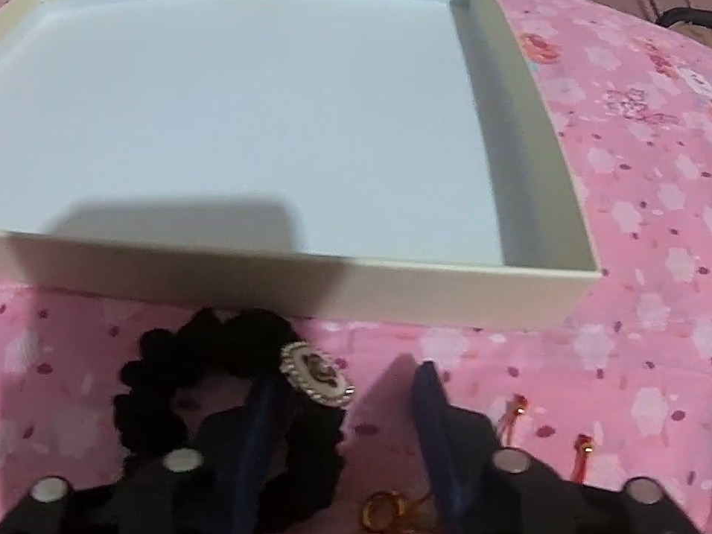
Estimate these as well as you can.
1. If the image were mirrored left-to-right, which side would the white oval charm be on relative to the black scrunchie, right or left?
[A] left
[B] right
[A] left
2. If a card slides sideways across the lens and the white oval charm is still visible after the black scrunchie is hidden, which side did the card come from, right or left?
[A] right
[B] left
[B] left
